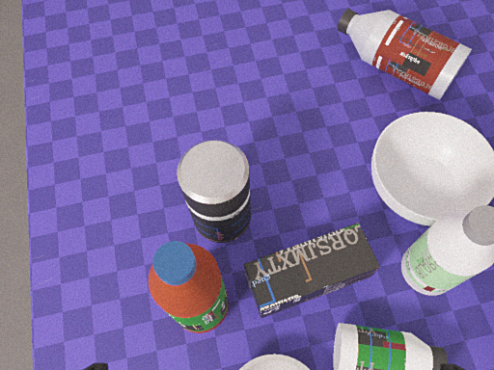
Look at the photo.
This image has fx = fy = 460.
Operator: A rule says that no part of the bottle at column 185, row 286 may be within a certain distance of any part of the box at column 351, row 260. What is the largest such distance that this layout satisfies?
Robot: 1 inch.
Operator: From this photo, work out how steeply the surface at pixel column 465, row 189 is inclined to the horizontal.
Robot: 43 degrees.
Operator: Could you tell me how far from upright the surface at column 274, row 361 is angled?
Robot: 32 degrees.
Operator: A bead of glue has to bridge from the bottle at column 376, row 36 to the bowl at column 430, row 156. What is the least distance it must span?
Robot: 2 inches.
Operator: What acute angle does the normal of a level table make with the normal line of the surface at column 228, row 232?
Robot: 90 degrees.
